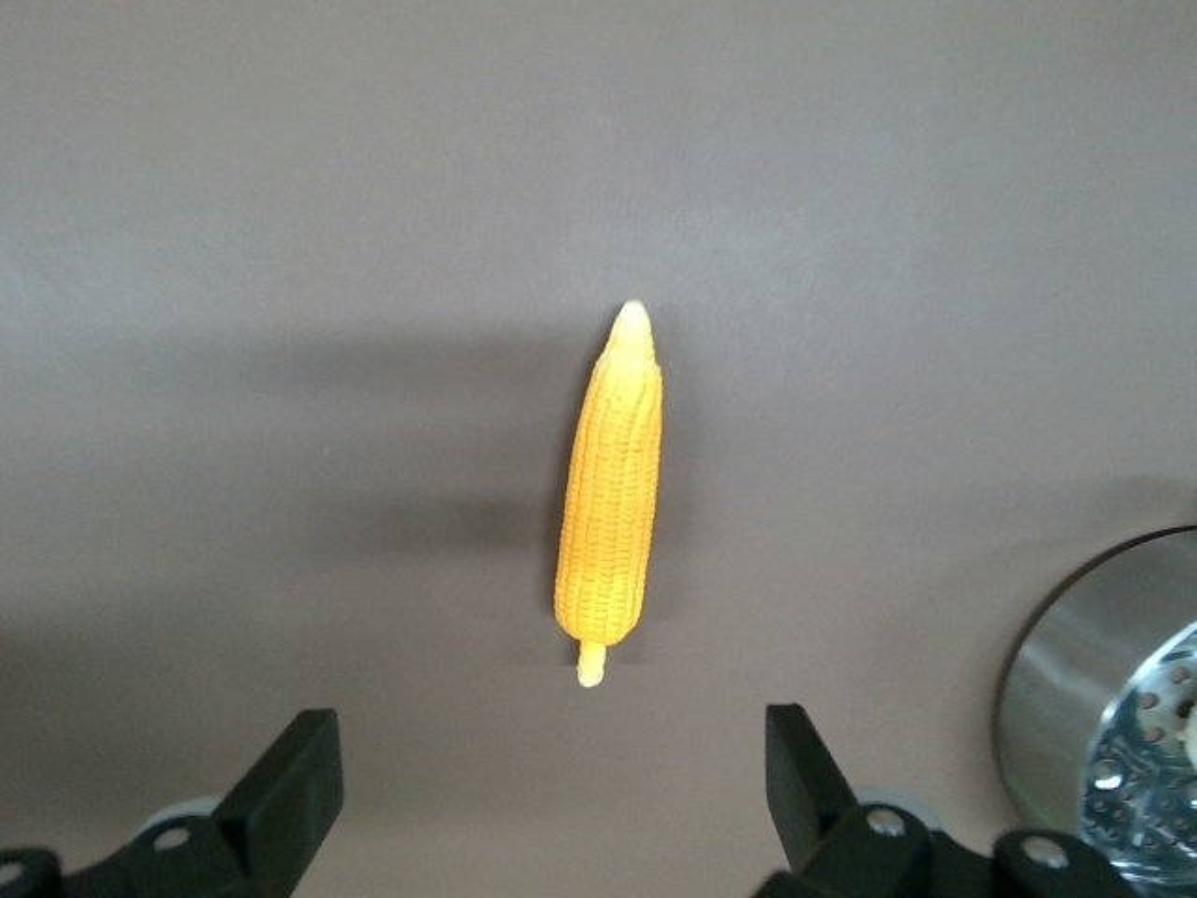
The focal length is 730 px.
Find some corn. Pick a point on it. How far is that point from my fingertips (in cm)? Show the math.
Where the fingertips would meet: pixel (555, 715), depth ≈ 16.4 cm
Corn: pixel (610, 496), depth ≈ 37.2 cm
Forward = object depth - fingertip depth = 37.2 - 16.4 = 20.8 cm
Right of the fingertips ≈ 1.5 cm
Down from the fingertips ≈ -3.7 cm
Straight-line distance = √(forward² + right² + down²) = √(20.8² + 1.5² + (-3.7)²) = 21.2 cm
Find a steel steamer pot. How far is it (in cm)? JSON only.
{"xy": [1102, 695], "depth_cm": 35.6}
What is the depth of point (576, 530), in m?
0.379
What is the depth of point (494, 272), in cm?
38.8
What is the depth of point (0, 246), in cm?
38.3
